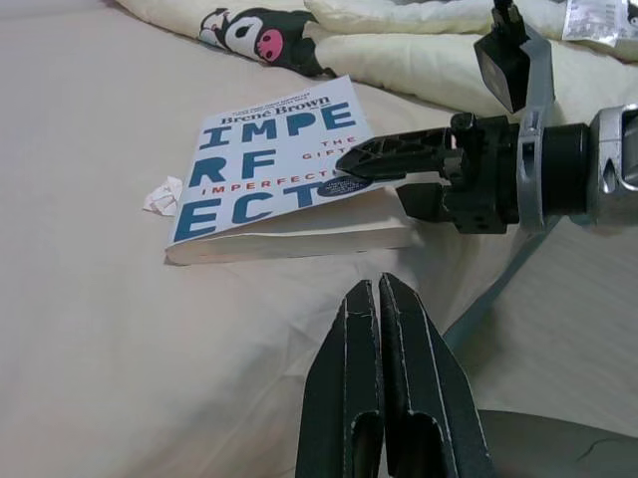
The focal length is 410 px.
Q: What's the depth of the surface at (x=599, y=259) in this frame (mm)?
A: I'd say 979 mm.
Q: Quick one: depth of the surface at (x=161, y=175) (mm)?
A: Estimated at 304 mm.
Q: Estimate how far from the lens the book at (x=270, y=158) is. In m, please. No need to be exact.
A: Maybe 0.30 m.
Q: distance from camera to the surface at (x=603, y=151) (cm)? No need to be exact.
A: Approximately 18 cm.
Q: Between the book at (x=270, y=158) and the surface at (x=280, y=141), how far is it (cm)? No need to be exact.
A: Roughly 3 cm in a straight line.
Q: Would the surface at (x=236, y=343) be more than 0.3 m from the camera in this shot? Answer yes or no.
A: no
